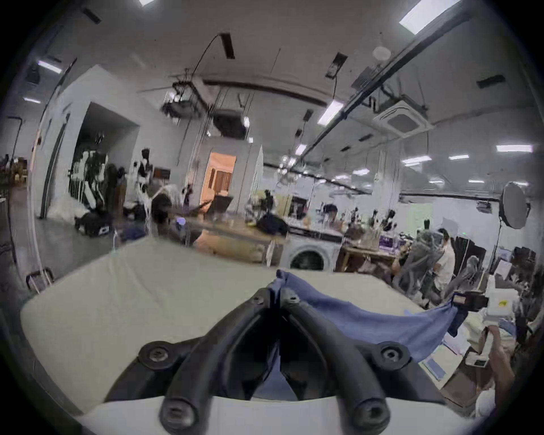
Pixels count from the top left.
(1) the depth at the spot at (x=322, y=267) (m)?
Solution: I'd estimate 1.542 m.
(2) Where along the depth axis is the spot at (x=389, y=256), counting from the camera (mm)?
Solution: Maybe 1624 mm.
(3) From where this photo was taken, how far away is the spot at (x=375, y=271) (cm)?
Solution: It's 159.6 cm away.
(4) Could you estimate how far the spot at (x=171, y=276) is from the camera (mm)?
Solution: The camera is 680 mm from the spot at (x=171, y=276).
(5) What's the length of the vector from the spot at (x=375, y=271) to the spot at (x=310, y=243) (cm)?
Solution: Estimated: 95.1 cm.
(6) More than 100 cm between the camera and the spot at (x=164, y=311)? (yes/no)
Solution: No.
